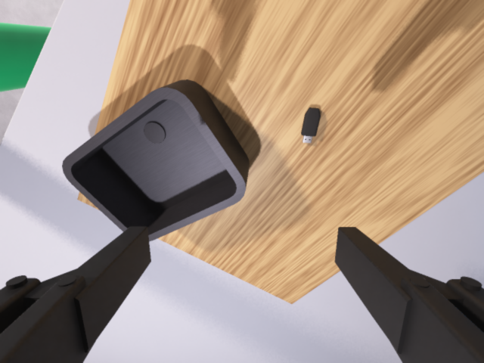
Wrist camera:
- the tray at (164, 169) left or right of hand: left
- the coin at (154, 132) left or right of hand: left
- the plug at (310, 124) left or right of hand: right
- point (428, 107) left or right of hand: right
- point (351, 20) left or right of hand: right
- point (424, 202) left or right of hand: right
